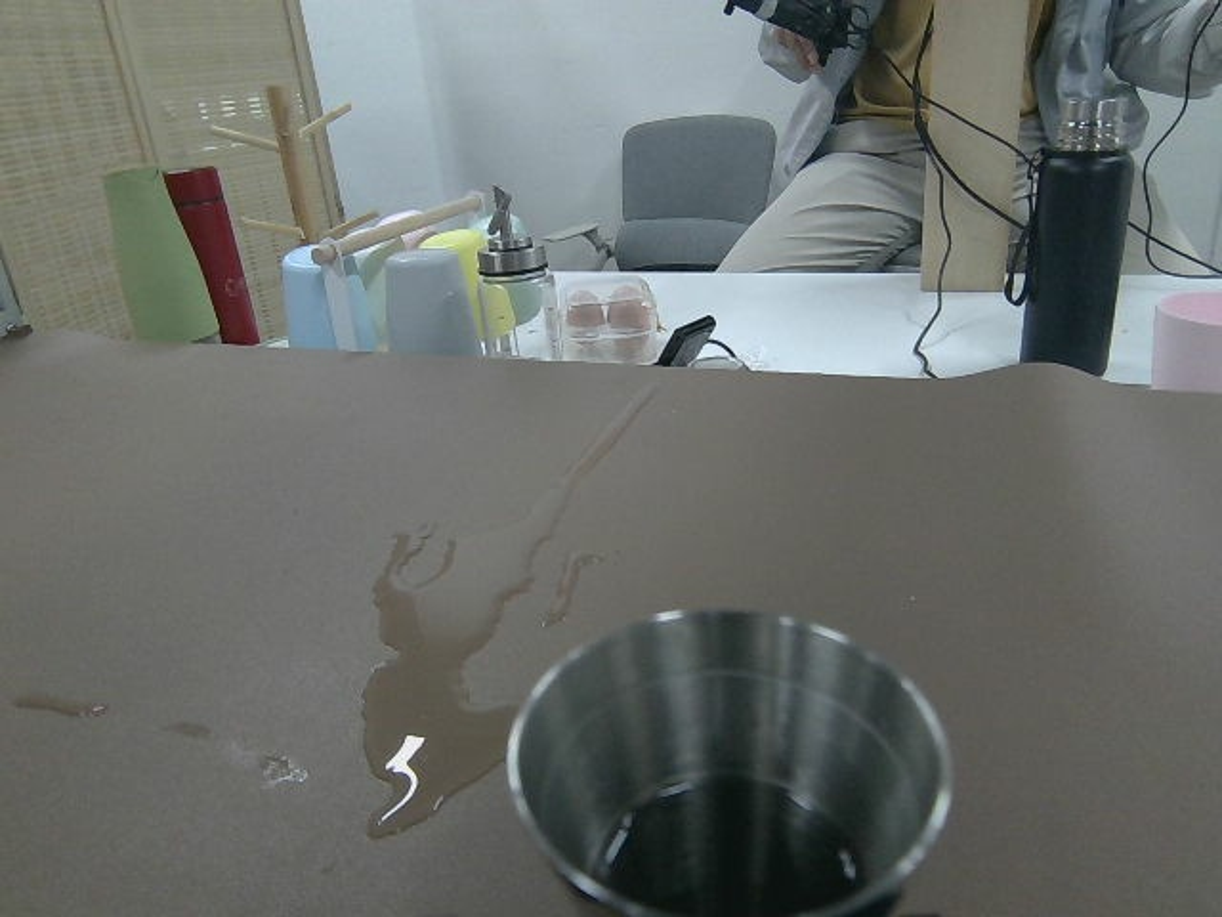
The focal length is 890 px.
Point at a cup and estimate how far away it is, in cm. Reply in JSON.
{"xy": [715, 763], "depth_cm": 19.1}
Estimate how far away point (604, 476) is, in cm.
43.1
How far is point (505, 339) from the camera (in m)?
0.664
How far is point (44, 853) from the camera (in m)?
0.242
